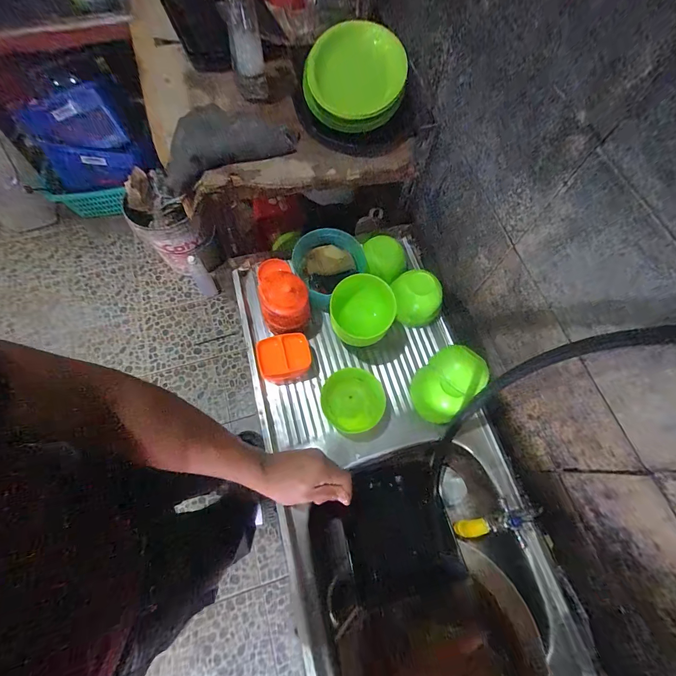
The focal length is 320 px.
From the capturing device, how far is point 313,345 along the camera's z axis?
2.143 ft

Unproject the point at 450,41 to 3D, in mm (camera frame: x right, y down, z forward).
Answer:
(168, -441, 483)

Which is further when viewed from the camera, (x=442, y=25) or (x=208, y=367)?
(x=208, y=367)

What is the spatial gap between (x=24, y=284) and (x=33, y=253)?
0.16 m

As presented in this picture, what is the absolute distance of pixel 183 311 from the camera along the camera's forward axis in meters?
1.49

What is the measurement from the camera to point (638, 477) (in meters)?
0.36

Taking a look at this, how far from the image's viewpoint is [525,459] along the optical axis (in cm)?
54.0

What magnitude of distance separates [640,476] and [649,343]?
0.515ft

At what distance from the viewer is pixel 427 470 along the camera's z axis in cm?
63.6

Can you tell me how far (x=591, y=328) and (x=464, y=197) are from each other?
11.41 inches

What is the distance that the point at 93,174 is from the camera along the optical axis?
4.811ft

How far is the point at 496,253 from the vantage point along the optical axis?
488 mm

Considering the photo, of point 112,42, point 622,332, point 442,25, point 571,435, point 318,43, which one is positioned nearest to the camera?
point 622,332

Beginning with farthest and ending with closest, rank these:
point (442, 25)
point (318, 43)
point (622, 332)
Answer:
point (318, 43) → point (442, 25) → point (622, 332)

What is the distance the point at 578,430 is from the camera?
42.4cm

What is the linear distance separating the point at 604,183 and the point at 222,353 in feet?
4.46

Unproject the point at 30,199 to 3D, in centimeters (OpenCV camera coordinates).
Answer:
(-147.3, -66.2, 155.5)

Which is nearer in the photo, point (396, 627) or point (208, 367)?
point (396, 627)

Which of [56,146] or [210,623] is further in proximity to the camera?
[56,146]

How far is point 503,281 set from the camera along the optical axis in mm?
492

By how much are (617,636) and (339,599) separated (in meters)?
0.40

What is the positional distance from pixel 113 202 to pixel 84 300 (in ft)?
1.57

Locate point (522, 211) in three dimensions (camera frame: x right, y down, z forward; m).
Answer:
(0.239, -0.163, 0.419)
